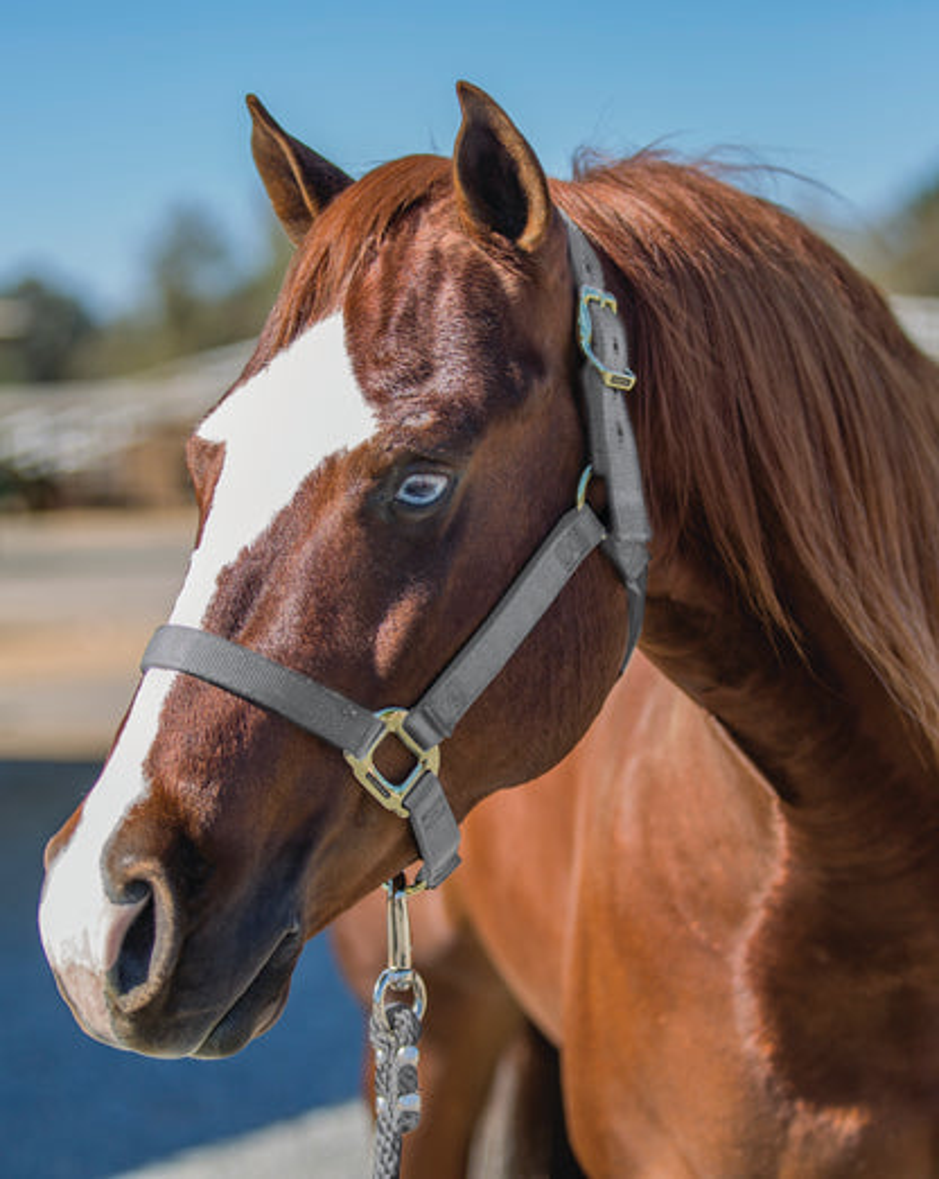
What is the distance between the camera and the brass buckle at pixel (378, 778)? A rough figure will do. 111cm
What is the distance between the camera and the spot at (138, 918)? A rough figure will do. 105cm
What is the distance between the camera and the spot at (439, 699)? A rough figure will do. 112cm
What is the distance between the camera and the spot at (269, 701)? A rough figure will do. 107cm
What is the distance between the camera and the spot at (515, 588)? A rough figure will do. 115cm
